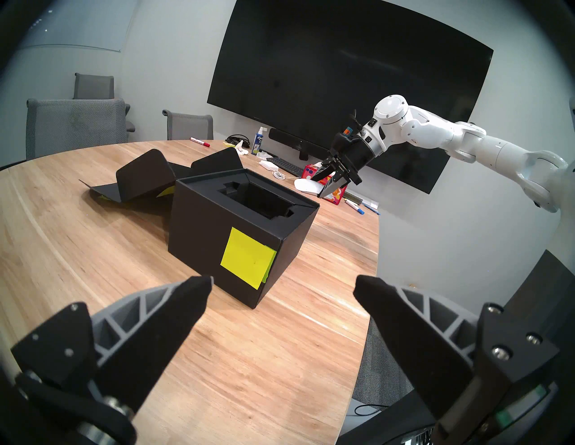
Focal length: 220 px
Where along the depth axis is the spot at pixel (x=335, y=112), counting from the camera? Roughly is fine. Don't use digits.
One thousand two hundred ninety-seven millimetres.
What's the camera's distance to the spot at pixel (x=196, y=81)? Roughly is fine. Don't use digits.
One thousand six hundred thirty-five millimetres.
Which has the larger distance to the camera, the spot at pixel (x=217, y=279) or the spot at pixel (x=140, y=328)?
The spot at pixel (x=217, y=279).
Determine the distance from the spot at pixel (x=399, y=73) to the spot at pixel (x=372, y=183). Roughly is fine. Don't use digits.
Six hundred seventy-seven millimetres.
Along the viewing direction, how far away is the spot at pixel (x=424, y=65)? Roughly is fine. Don't use digits.
One thousand thirty-six millimetres.
Tell me the distance from the viewpoint to the spot at pixel (x=372, y=183). Roughly is fine. Don't use digits.
One thousand four hundred forty-one millimetres.
